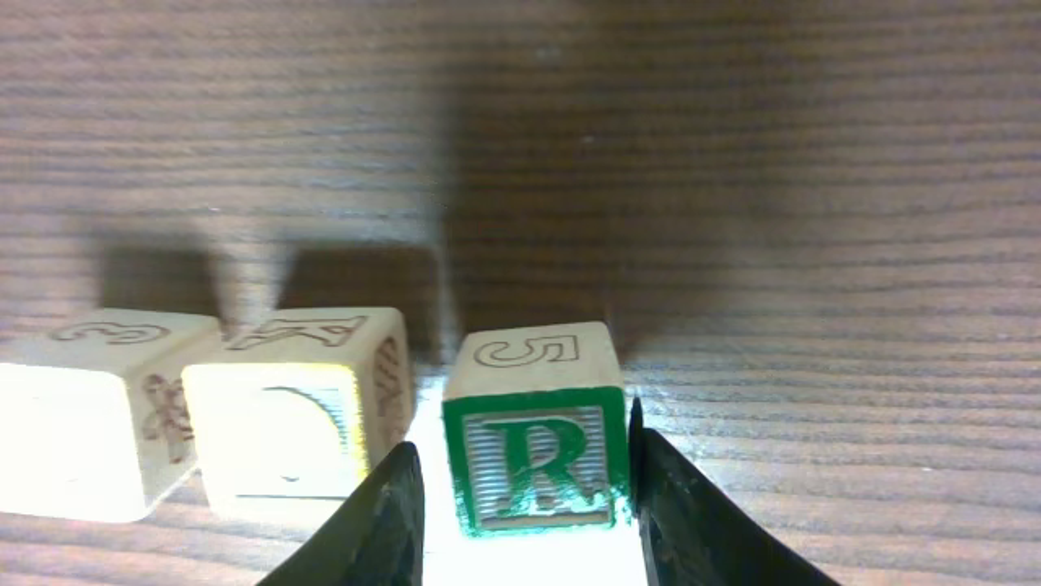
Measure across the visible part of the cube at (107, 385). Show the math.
Actual span: about 4.2 cm
Endpoints: (97, 520), (114, 309)
Apparent span = sqrt((114 - 97)^2 + (520 - 309)^2) = 212 px
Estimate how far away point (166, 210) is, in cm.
10.8
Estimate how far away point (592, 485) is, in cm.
8.4
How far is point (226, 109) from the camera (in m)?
0.10
